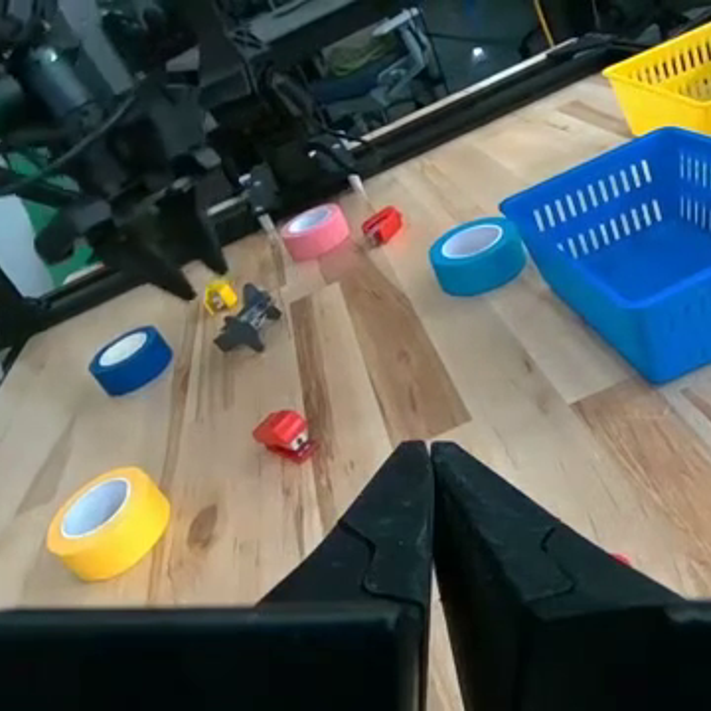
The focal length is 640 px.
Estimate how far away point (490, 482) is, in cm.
8.6
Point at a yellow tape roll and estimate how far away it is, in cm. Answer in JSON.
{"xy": [111, 520], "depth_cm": 33.0}
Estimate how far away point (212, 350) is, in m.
0.514
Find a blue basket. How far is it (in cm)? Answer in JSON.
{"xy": [690, 236], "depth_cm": 37.2}
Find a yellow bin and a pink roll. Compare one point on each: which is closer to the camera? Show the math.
Yellow bin: pixel (654, 89), depth ≈ 44.1 cm
Pink roll: pixel (316, 230), depth ≈ 58.3 cm
Compare the depths: 44.1 < 58.3
Closer to the camera: yellow bin
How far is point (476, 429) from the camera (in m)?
0.321
